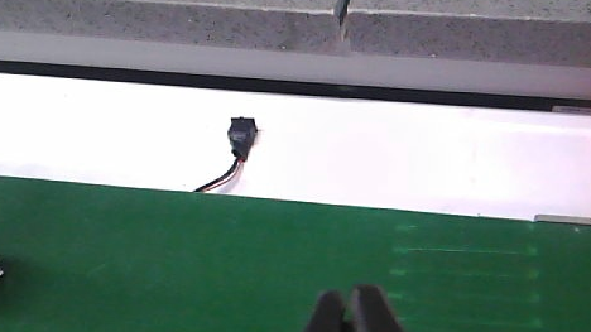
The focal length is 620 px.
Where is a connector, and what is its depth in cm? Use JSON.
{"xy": [241, 133], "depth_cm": 50.6}
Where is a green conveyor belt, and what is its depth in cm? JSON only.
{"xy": [147, 309], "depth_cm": 33.9}
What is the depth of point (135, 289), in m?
0.348
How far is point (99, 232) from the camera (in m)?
0.376
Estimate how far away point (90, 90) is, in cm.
58.1
